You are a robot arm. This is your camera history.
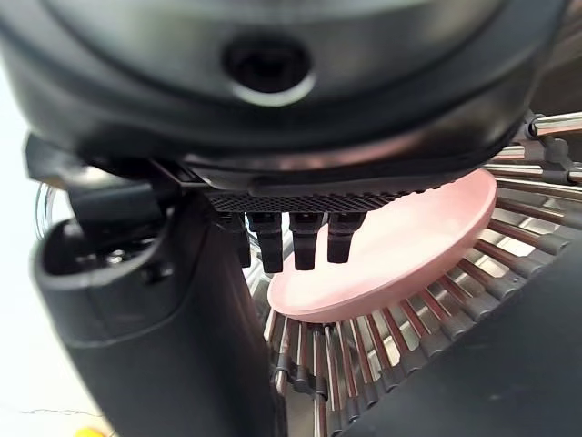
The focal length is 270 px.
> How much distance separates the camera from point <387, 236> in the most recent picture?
0.256 m
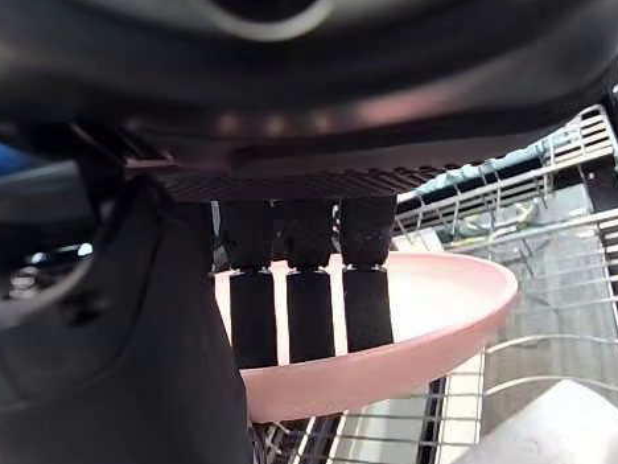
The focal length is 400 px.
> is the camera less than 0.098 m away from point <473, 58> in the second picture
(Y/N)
Y
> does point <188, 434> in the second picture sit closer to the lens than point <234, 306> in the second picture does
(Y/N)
Y
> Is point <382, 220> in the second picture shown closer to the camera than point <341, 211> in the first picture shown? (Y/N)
N
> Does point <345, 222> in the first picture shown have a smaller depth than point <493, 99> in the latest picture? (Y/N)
N
